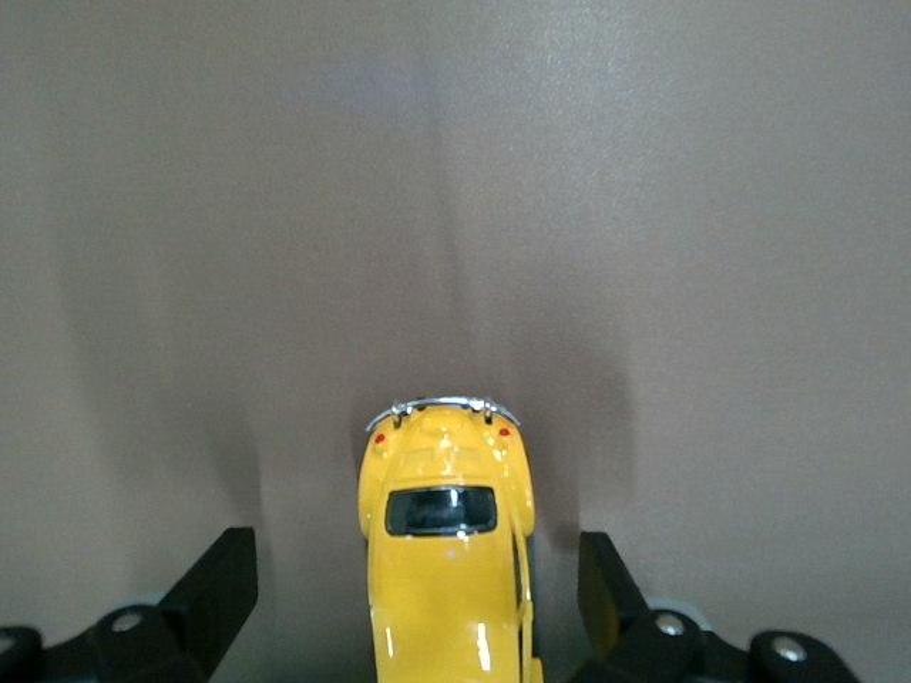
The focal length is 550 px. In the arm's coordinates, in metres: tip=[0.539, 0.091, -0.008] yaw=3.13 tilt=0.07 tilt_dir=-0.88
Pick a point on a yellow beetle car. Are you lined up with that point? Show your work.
Yellow beetle car: pixel (444, 490)
Where the gripper would land: (422, 544)
Error right in the picture ≈ 0.009 m
Error up in the picture ≈ 0.027 m
Picture right, in the arm's axes = (cos(yaw), sin(yaw)) = (cos(3.13), sin(3.13)) = (-1.000, 0.012)
Picture up, in the arm's axes = (-sin(yaw), cos(yaw)) = (-0.012, -1.000)
Move = error right × picture right + error up × picture up = 0.009 × (-1.000, 0.012) + 0.027 × (-0.012, -1.000) = (-0.009, -0.027) m
New position = tip + move = (0.539, 0.091) + (-0.009, -0.027) = (0.530, 0.064) m
Distance to move = √((-0.009)² + (-0.027)²) = 0.028 m
Lined up (within 0.02 m)? 0.028 ≥ 0.02, so no
